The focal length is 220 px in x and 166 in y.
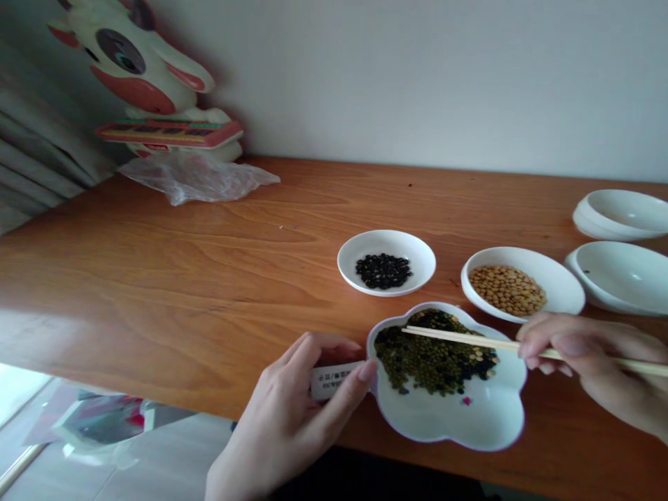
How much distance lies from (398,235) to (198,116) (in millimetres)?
528

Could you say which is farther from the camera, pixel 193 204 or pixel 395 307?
pixel 193 204

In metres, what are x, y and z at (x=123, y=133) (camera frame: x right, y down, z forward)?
(-0.420, -0.314, 0.494)

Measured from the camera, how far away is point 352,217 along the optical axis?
384 millimetres

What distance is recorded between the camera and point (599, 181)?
1.256 ft

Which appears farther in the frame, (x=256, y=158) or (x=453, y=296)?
(x=256, y=158)

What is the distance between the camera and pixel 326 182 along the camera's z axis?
0.463 meters

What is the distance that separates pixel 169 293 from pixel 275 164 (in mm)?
423

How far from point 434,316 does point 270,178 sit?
1.448ft

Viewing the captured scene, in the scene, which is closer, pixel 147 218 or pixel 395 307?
pixel 395 307

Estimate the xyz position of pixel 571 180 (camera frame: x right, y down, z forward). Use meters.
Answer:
(0.495, -0.195, 0.391)

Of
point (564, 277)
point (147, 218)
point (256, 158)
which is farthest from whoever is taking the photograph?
point (256, 158)

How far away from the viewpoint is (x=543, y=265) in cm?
22.6

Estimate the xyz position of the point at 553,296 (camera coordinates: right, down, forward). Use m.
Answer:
(0.254, 0.071, 0.219)

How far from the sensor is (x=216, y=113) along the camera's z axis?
18.14 inches

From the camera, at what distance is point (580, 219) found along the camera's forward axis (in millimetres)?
290

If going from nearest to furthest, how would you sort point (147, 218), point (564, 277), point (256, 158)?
point (564, 277) → point (147, 218) → point (256, 158)

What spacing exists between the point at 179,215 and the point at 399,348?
0.473 meters

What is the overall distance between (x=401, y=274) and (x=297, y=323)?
0.155 meters

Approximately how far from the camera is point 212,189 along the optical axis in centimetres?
46.2

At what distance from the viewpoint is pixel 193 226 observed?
1.368 ft

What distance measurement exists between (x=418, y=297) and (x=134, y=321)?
363mm

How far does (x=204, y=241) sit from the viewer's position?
15.26 inches
